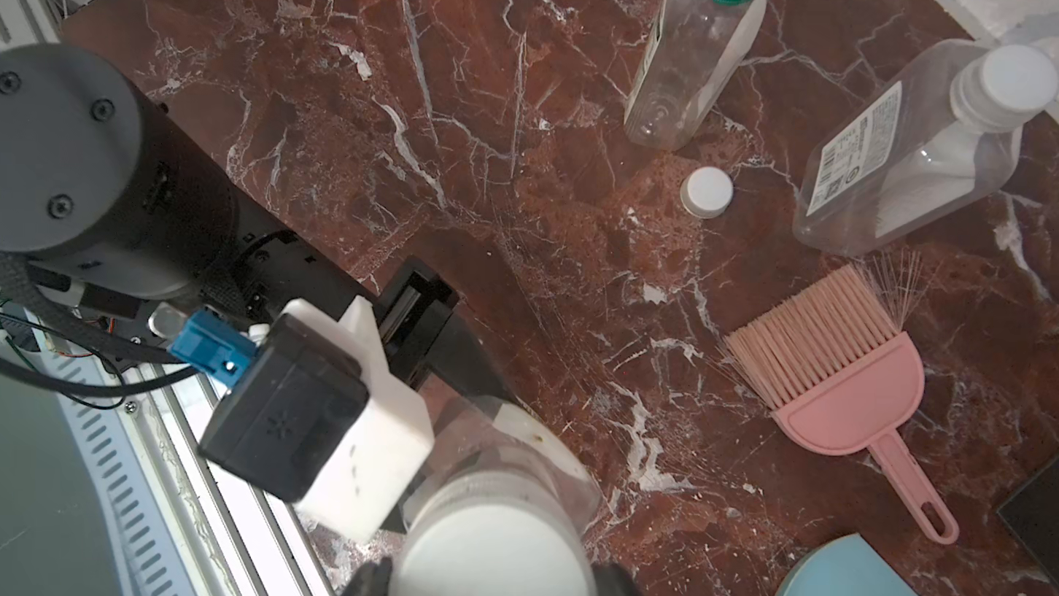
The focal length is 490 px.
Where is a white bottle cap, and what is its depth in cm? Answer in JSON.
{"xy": [1006, 84], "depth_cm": 26.2}
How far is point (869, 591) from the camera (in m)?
0.360
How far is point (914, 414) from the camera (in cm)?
38.5
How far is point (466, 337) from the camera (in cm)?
19.4
